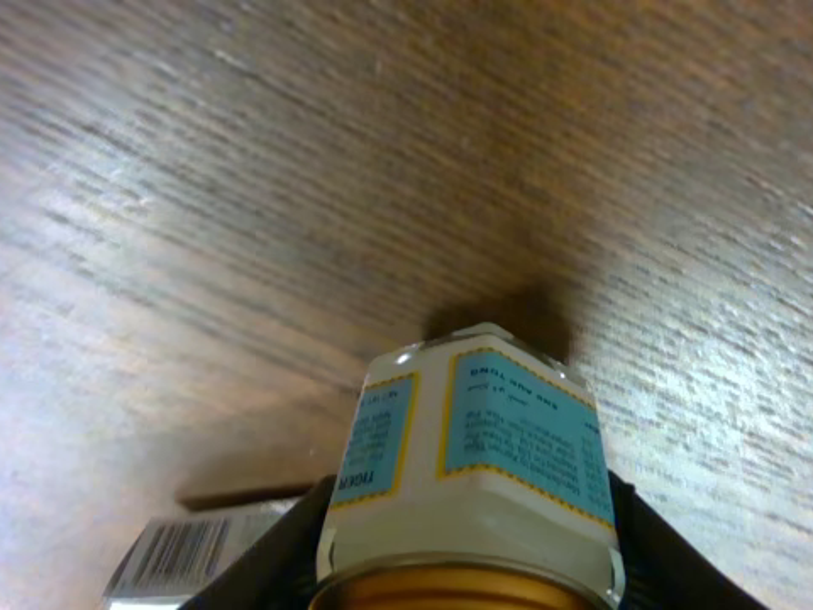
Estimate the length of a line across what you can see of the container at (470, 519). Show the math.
Physical size: about 3.8 cm
Edge pixels: (342, 465), (605, 465)
Apparent size = 605 - 342 = 263 px
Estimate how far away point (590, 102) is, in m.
0.072
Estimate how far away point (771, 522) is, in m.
0.123
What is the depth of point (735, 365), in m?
0.096
